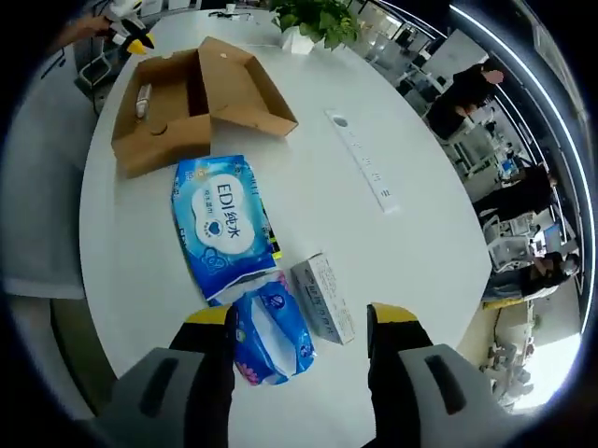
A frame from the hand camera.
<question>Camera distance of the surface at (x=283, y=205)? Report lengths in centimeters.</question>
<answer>30.7 cm.</answer>
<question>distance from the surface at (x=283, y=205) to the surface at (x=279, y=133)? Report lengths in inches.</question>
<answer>5.3 in.</answer>
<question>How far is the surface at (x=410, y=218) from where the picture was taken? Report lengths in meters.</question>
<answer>0.403 m.</answer>
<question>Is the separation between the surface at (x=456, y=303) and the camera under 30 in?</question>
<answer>Yes.</answer>
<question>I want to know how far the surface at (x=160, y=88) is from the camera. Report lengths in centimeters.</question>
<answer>30.4 cm.</answer>
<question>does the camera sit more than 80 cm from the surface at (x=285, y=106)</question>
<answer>No.</answer>
